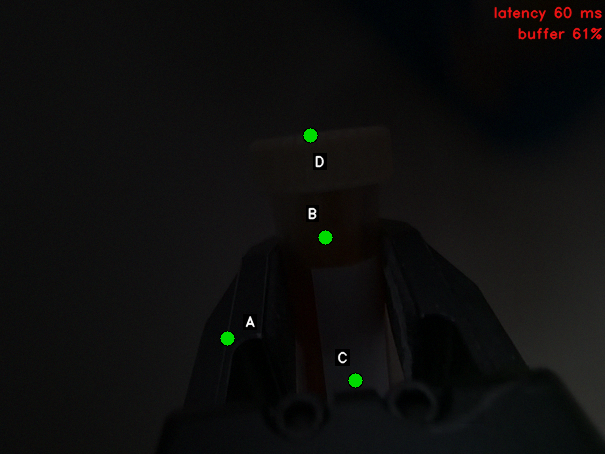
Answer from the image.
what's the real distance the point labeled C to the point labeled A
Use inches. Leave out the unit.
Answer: 1.5
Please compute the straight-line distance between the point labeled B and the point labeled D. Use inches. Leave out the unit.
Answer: 0.8
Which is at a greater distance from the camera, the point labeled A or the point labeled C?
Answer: point labeled C
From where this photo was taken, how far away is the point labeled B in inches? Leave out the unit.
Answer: 3.1
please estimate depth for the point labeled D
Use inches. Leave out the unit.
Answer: 3.0
